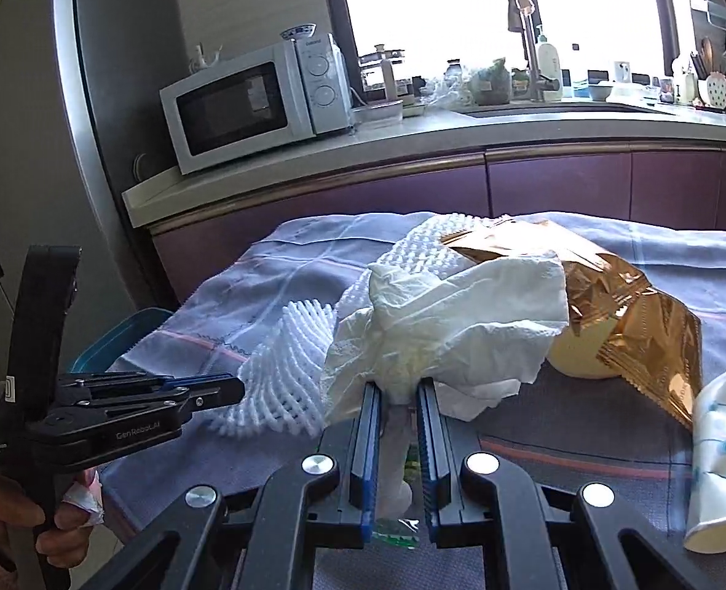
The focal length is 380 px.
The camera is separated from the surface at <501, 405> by 20.0 centimetres.
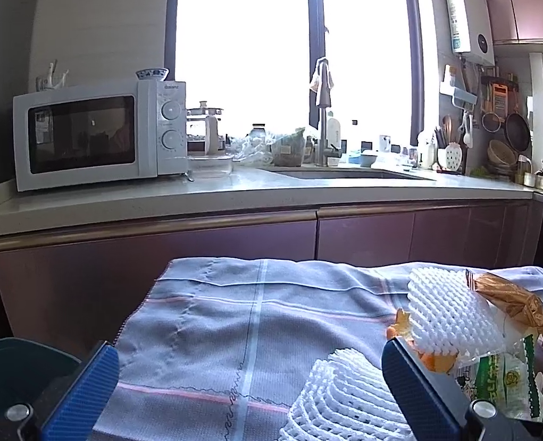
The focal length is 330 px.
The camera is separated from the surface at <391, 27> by 157.6 centimetres.
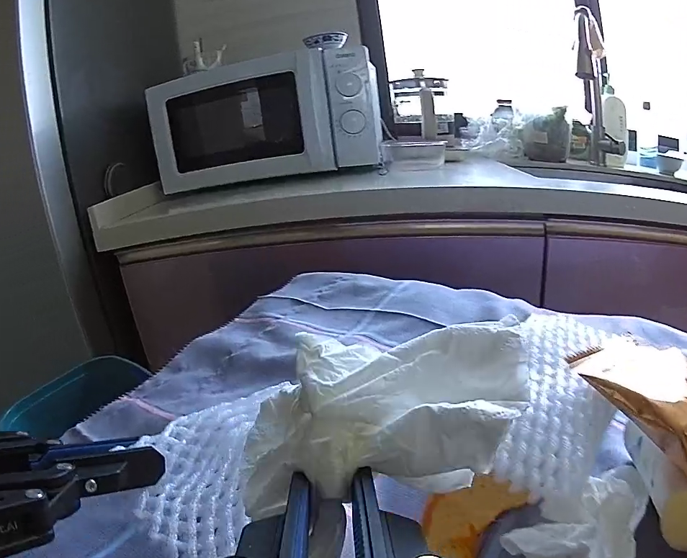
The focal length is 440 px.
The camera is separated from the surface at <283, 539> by 7.8 centimetres.
